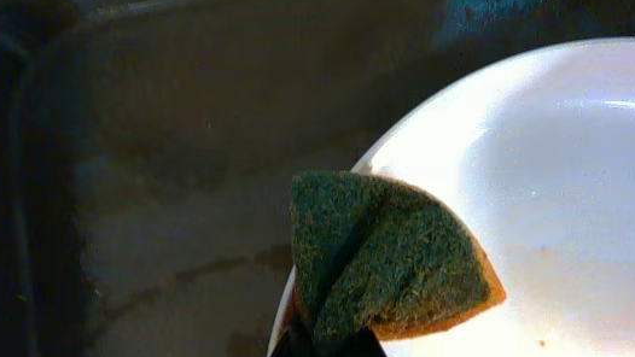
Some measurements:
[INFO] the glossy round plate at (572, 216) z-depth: 11.6 centimetres.
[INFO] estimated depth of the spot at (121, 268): 11.8 centimetres.
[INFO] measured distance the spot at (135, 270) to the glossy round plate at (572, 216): 13.4 centimetres.
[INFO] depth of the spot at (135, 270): 11.7 centimetres.
